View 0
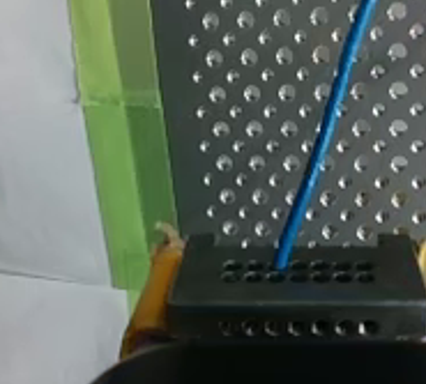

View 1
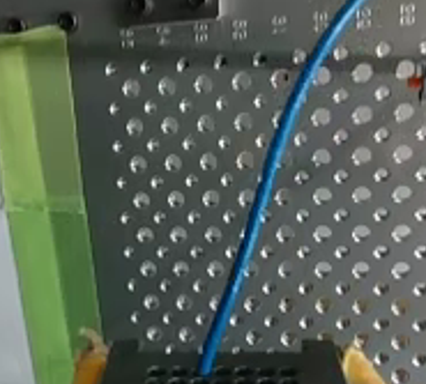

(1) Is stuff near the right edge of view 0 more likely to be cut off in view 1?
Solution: no
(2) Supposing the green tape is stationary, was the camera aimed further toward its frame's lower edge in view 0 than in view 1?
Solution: yes
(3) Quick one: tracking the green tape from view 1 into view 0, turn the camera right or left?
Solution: right
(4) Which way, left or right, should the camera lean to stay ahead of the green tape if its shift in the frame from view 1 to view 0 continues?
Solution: right
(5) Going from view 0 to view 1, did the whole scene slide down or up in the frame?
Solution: down
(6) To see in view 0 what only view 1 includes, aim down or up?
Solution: up
